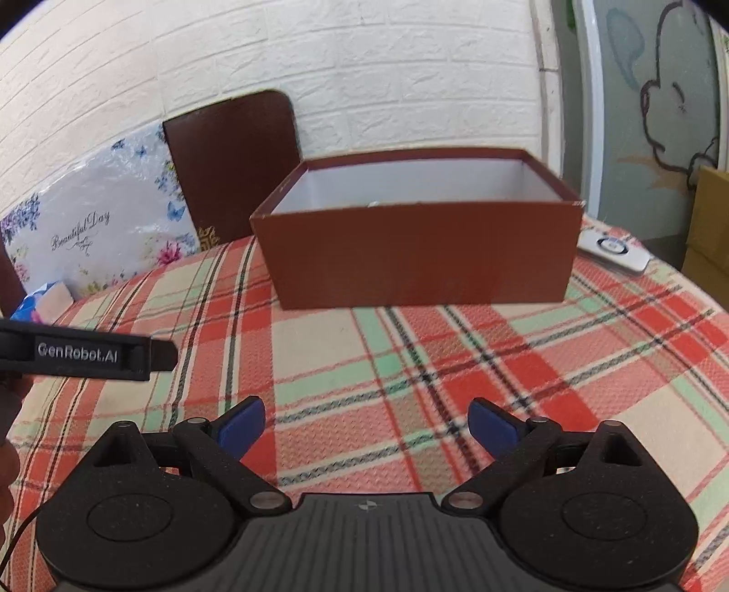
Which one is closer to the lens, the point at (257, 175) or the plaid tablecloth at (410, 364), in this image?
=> the plaid tablecloth at (410, 364)
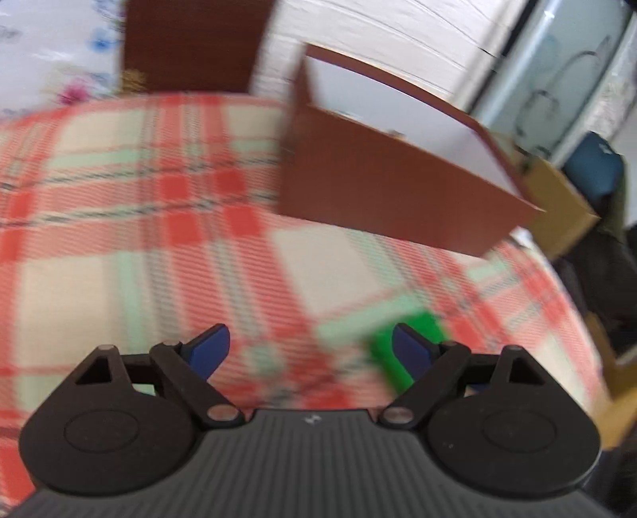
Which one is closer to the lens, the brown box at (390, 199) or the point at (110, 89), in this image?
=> the brown box at (390, 199)
